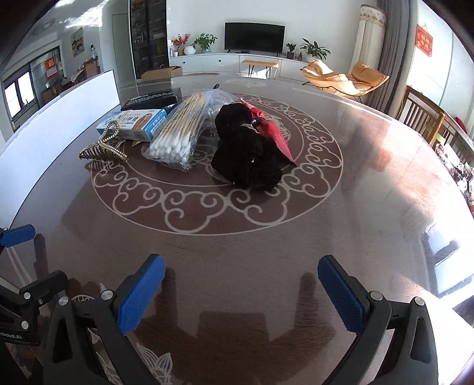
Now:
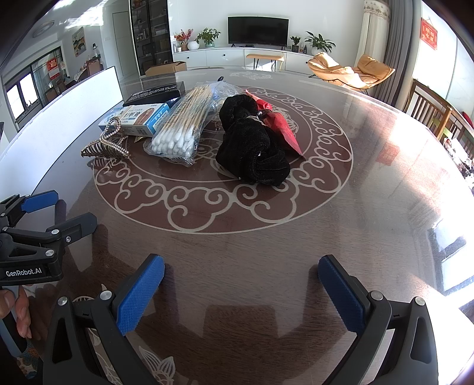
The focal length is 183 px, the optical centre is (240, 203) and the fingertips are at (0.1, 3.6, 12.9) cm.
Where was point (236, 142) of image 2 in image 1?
[231, 149]
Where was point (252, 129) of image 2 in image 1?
[246, 136]
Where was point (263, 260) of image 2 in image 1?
[256, 260]
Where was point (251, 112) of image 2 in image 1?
[245, 121]
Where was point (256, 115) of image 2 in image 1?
[250, 123]
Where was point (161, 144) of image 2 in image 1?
[158, 149]
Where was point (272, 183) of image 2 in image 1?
[264, 188]
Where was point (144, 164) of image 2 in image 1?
[142, 168]
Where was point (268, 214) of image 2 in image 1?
[260, 217]
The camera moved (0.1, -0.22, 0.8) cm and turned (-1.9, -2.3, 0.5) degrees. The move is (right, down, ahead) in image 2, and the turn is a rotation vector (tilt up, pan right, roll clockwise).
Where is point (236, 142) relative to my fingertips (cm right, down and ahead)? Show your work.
Match in image 1: (231, 149)
Lens distortion: small
Corrected for the turn = (231, 149) rotated by (1.9, 2.3, -0.5) degrees = (238, 142)
Parallax in x = 238 - 236 = 2 px, too small to triangulate
Estimated depth ~ 14.1 cm
Right of the camera ~ -0.3 cm
Down from the camera ~ -4.9 cm
From the fingertips = (right, down, depth) - fingertips = (-0.3, -4.9, 14.1) - (0.1, 3.6, 12.9) = (-0.4, -8.5, 1.2) cm
Would closing now pinch that exact spot? no
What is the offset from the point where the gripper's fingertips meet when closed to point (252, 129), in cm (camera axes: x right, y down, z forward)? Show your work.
Match in image 1: (246, 136)
Lens distortion: small
Corrected for the turn = (246, 136) rotated by (1.9, 2.3, -0.5) degrees = (253, 129)
Parallax in x = 253 - 252 = 1 px, too small to triangulate
Estimated depth ~ 14.0 cm
Right of the camera ~ 1.0 cm
Down from the camera ~ -6.0 cm
From the fingertips = (right, down, depth) - fingertips = (1.0, -6.0, 14.0) - (0.1, 3.6, 12.9) = (0.9, -9.6, 1.1) cm
Would closing now pinch that exact spot? no
